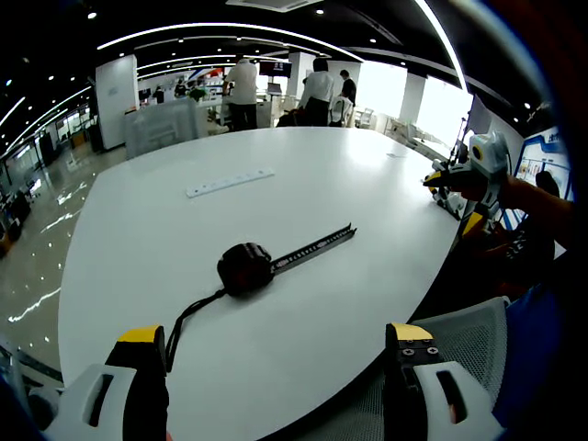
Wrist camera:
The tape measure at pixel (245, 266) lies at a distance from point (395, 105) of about 5.223 m.
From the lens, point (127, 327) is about 0.230 m away.
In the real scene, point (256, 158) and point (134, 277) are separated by 0.592 m, point to point.
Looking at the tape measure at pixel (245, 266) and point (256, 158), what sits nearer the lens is the tape measure at pixel (245, 266).
